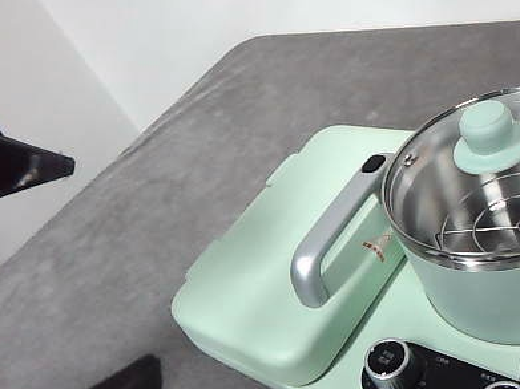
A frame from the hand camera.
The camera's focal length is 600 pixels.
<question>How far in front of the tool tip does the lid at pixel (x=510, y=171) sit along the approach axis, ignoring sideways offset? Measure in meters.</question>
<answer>0.280 m.</answer>
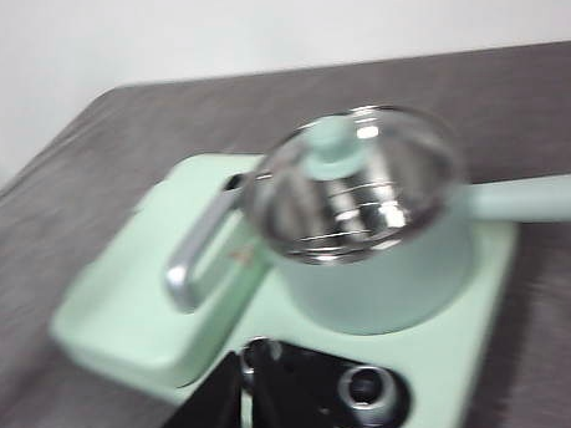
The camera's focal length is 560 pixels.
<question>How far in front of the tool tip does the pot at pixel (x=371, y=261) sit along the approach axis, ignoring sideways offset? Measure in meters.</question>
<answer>0.218 m.</answer>
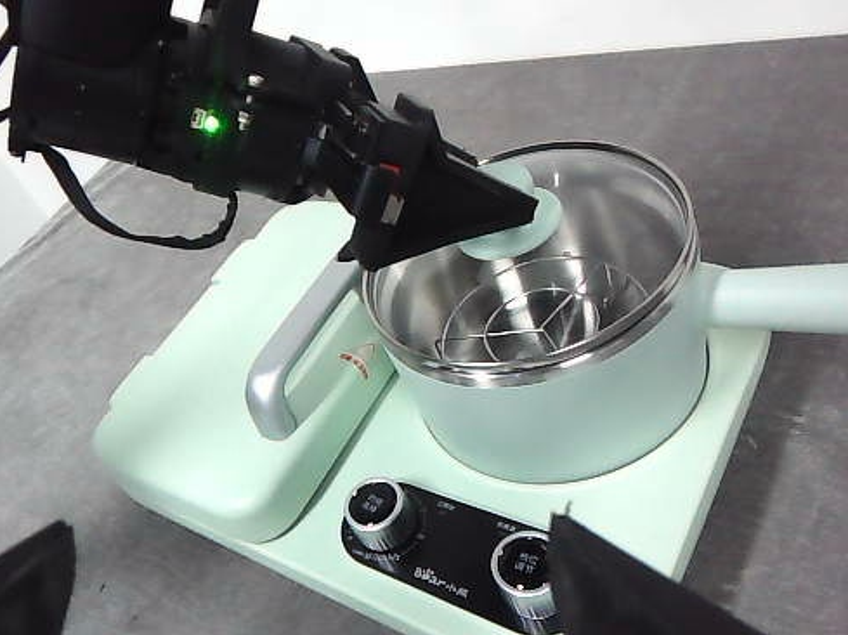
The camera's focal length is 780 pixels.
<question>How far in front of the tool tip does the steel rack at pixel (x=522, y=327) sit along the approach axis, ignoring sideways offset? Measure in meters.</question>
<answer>0.291 m.</answer>
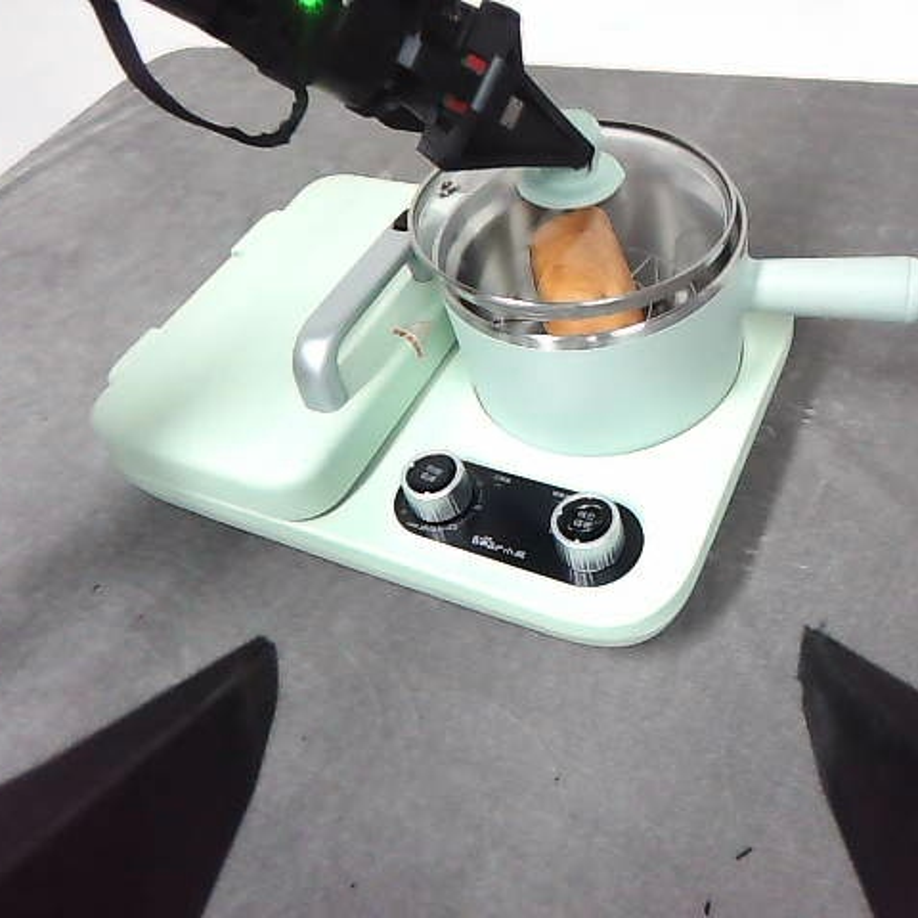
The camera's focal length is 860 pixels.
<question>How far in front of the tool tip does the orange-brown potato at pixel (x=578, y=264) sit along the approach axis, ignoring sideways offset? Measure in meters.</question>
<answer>0.316 m.</answer>
